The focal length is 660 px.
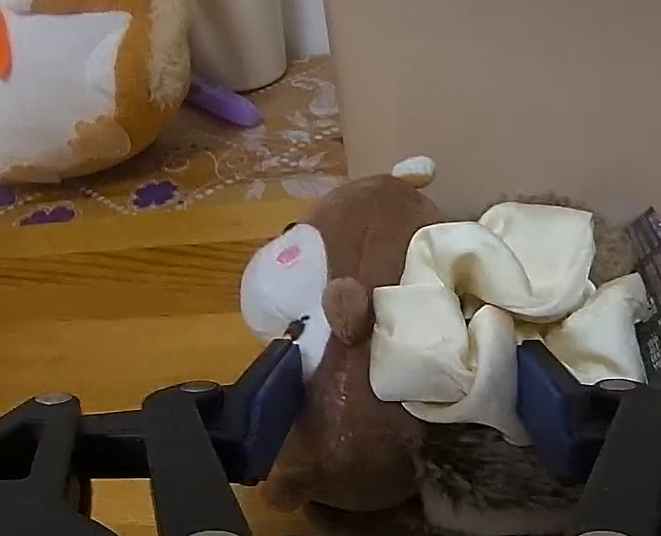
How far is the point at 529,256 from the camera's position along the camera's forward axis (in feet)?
0.510

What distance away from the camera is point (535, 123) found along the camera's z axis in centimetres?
23.9

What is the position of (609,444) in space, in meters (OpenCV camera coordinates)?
(0.037, 0.025, 0.083)

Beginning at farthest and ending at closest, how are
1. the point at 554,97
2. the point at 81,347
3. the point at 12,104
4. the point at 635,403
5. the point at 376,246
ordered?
1. the point at 12,104
2. the point at 81,347
3. the point at 554,97
4. the point at 376,246
5. the point at 635,403

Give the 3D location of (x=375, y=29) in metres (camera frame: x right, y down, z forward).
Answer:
(0.015, -0.086, 0.230)

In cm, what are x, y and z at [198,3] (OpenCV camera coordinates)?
(-8.9, -16.9, 40.2)

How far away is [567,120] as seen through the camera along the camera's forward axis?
23.4 cm

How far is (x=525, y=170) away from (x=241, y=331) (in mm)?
131

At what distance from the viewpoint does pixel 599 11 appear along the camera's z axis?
19.9cm

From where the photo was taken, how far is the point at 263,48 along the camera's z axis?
0.429 metres

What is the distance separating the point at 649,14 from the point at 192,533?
0.210 m

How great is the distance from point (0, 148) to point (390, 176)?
0.229 m

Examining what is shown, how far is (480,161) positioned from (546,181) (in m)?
0.029

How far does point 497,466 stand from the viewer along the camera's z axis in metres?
0.156

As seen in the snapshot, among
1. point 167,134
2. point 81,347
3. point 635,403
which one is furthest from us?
point 167,134

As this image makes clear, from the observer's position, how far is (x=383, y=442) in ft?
0.524

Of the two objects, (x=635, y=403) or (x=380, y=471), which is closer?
(x=635, y=403)

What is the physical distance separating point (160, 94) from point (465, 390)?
236mm

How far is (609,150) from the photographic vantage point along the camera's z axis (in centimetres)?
23.9

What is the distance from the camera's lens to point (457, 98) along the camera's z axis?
23.9 cm

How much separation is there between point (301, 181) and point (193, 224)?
6.2 centimetres

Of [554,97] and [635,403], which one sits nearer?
[635,403]

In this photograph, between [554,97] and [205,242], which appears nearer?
[554,97]
